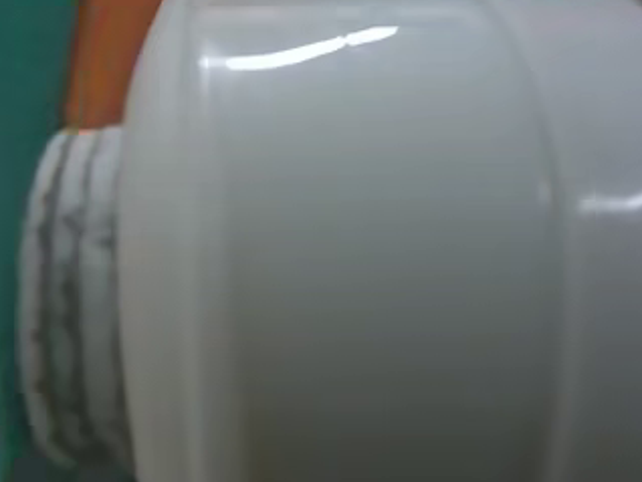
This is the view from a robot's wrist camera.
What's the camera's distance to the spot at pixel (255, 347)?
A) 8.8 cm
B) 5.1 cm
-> B) 5.1 cm
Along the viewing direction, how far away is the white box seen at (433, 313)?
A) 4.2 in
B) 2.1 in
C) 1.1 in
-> B) 2.1 in
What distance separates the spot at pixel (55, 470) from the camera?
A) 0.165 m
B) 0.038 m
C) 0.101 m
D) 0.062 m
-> D) 0.062 m
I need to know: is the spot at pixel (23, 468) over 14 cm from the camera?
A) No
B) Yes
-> A) No
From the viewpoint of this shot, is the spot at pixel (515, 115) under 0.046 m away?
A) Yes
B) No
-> B) No
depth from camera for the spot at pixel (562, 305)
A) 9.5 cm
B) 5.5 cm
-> B) 5.5 cm
